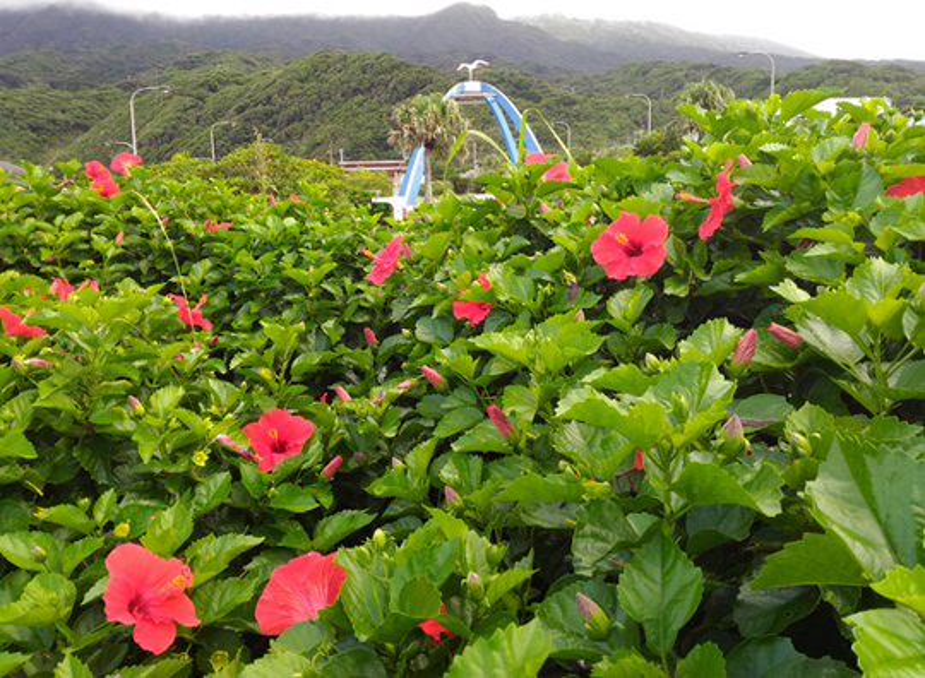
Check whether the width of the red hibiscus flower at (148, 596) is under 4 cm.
no
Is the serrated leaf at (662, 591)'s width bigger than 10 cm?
no
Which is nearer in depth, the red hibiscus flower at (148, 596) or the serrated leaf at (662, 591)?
the serrated leaf
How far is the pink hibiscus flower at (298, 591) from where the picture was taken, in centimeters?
approx. 90.8 cm
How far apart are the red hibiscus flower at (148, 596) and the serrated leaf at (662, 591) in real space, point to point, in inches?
approx. 20.8 in
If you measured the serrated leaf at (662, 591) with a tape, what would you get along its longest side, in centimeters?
approx. 9.6 cm
